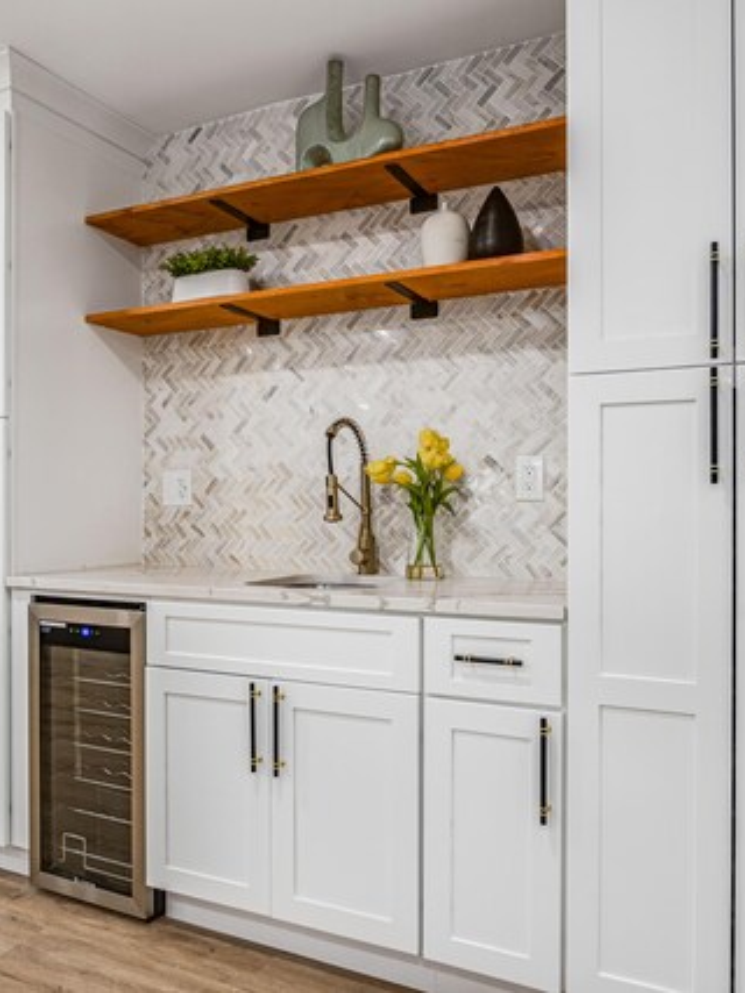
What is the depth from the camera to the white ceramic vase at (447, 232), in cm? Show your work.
Opposite edges: (441, 206), (441, 265)
Actual size across the line of sight ≈ 16.9 cm
Size in the image = 265 − 206 = 59 px
Focal length ≈ 890 px
Depth = focal length × actual size / size in the image = 890 × 16.9 / 59 = 254.9 cm
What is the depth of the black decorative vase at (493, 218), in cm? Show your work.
Opposite edges: (495, 186), (495, 258)
Actual size across the line of sight ≈ 19.9 cm
Size in the image = 258 − 186 = 72 px
Depth = focal length × actual size / size in the image = 890 × 19.9 / 72 = 246.0 cm
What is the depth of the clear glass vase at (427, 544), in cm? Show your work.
Opposite edges: (425, 515), (425, 581)
Actual size across the line of sight ≈ 19.4 cm
Size in the image = 581 − 515 = 66 px
Depth = focal length × actual size / size in the image = 890 × 19.4 / 66 = 261.6 cm
